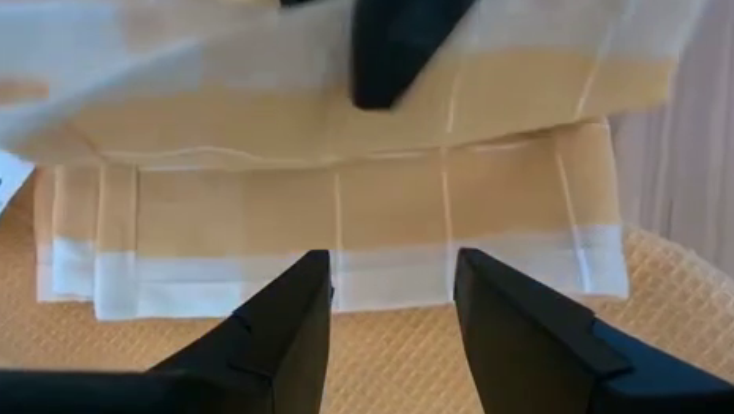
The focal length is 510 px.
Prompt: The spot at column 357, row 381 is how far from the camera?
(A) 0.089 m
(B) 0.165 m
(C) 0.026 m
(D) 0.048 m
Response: (B)

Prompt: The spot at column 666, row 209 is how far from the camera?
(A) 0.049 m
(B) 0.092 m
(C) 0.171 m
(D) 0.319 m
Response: (C)

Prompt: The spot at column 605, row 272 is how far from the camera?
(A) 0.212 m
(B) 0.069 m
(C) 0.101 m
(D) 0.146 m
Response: (D)

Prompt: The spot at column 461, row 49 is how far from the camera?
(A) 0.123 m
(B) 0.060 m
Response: (A)

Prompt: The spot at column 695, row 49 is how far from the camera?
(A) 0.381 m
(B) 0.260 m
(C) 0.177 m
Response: (C)

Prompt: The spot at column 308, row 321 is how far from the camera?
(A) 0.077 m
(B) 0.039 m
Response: (A)

